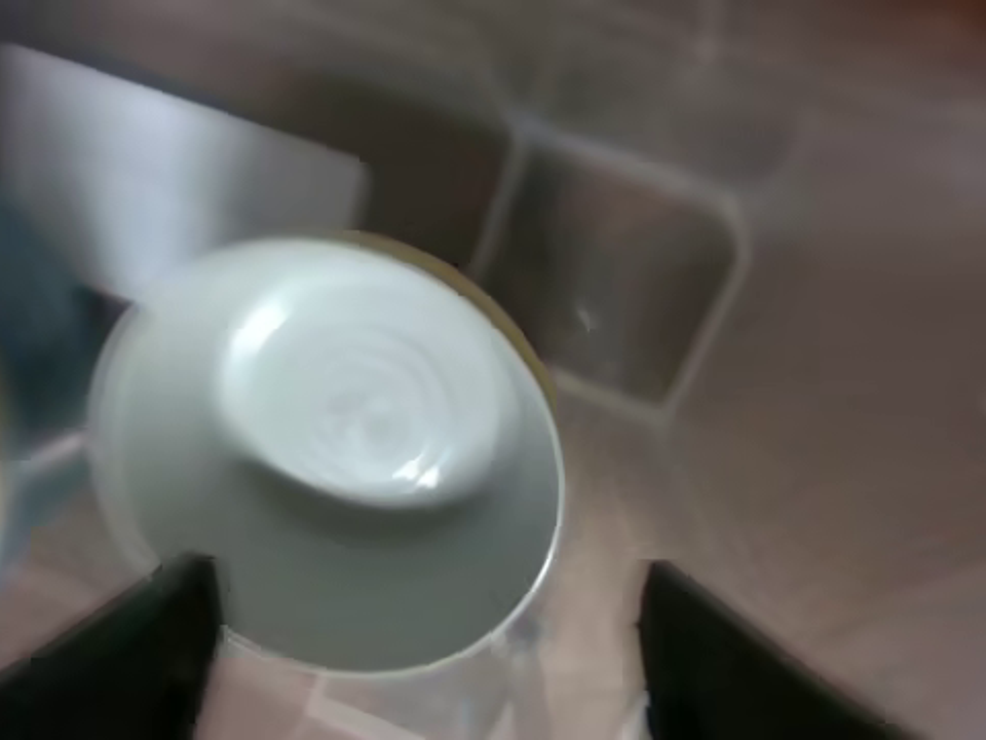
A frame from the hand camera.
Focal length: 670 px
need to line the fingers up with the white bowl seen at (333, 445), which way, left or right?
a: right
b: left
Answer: b
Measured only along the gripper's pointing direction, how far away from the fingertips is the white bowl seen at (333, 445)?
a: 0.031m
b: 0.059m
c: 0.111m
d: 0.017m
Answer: c
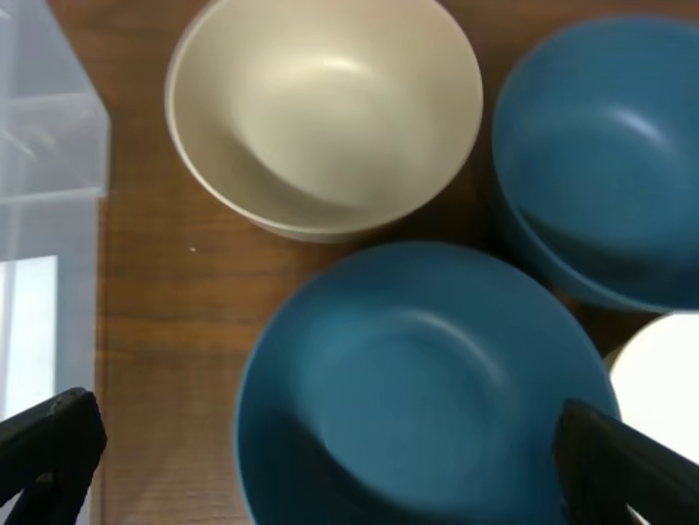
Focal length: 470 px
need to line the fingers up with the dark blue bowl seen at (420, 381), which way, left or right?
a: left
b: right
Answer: b
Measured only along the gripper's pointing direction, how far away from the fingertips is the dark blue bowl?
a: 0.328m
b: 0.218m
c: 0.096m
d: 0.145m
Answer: d
